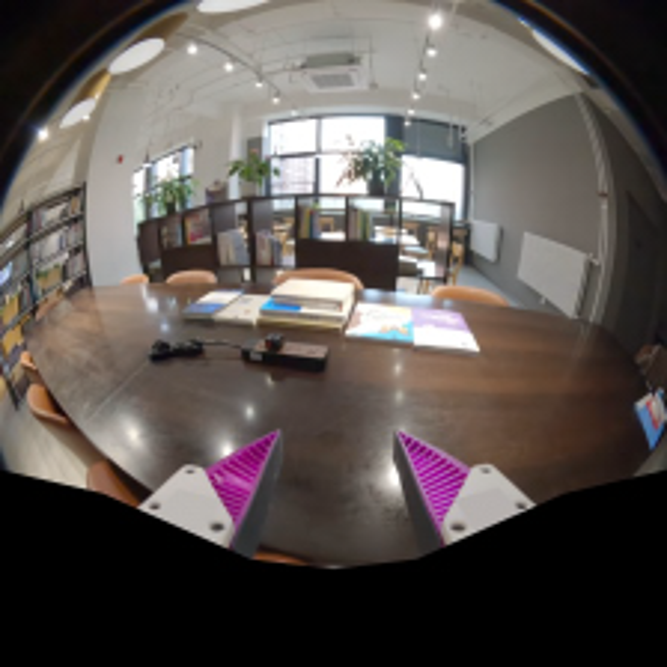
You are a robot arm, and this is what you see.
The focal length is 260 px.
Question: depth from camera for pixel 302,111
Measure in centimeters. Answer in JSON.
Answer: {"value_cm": 453.1}

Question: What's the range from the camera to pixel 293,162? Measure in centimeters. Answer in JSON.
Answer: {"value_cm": 552.0}

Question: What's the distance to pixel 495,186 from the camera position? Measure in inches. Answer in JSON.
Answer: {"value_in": 142.6}

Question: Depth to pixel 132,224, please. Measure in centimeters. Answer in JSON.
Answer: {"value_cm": 390.3}

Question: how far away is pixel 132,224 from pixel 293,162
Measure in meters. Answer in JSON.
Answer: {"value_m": 4.179}

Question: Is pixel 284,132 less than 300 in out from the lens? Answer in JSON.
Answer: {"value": true}

